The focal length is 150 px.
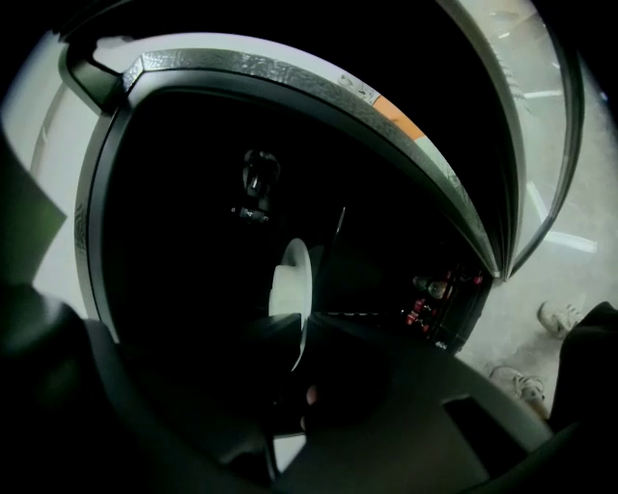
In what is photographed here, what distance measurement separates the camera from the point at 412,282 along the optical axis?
1.581 feet

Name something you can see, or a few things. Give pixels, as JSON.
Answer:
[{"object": "plate", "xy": [290, 281]}]

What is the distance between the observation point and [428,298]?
1.474ft
